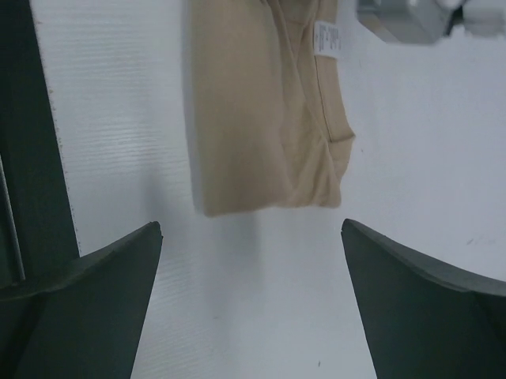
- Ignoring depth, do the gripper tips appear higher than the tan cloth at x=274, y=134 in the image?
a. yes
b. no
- b
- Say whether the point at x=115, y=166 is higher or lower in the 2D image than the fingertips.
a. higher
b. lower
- a
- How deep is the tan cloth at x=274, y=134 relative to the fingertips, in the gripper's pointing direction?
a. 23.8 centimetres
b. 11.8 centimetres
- b
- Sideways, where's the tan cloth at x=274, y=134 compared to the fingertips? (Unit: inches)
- 0.7 inches right.
